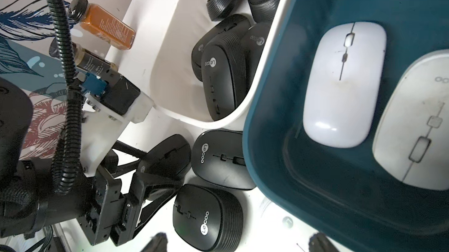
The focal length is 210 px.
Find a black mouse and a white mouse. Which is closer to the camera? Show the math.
Black mouse: pixel (216, 152), depth ≈ 22.7 cm
White mouse: pixel (342, 89), depth ≈ 17.7 cm
Comparison: 17.7 < 22.7
Answer: white mouse
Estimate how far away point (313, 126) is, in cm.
18.9
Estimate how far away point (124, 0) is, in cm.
55.1
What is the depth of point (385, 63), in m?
0.186
